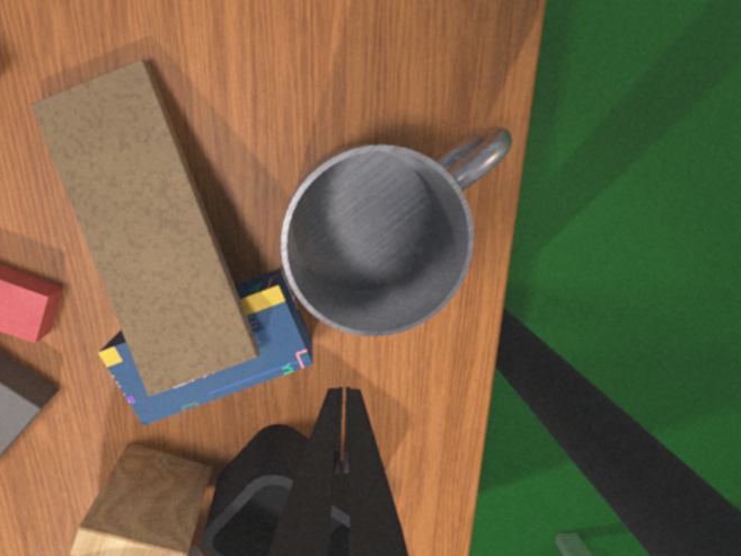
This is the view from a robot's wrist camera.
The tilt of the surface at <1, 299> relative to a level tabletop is 0°.
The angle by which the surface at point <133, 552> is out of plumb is 90°.
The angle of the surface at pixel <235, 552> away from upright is 0°.
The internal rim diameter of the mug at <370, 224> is 6.8 centimeters.
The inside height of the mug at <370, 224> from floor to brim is 5.1 centimeters.
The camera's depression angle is 72°.
